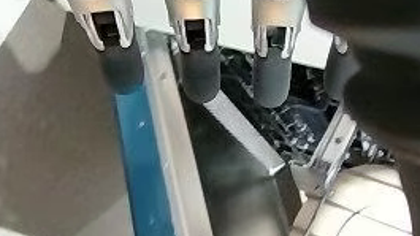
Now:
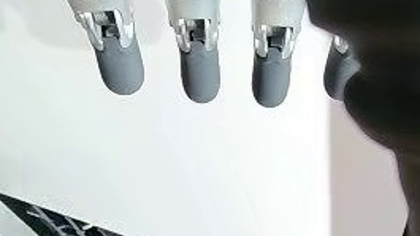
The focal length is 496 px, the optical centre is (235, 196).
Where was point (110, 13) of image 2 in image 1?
on the gripper
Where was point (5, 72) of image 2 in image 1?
out of view
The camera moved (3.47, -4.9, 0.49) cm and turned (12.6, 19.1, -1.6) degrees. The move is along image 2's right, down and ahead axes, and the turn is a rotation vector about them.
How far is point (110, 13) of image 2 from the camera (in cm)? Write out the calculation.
Same point in image 1: it moves with the camera, so can't triangulate
Estimated depth: about 13.5 cm
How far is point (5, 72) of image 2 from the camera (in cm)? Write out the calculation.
Same point in image 1: out of view, so can't triangulate
Estimated depth: about 31.8 cm
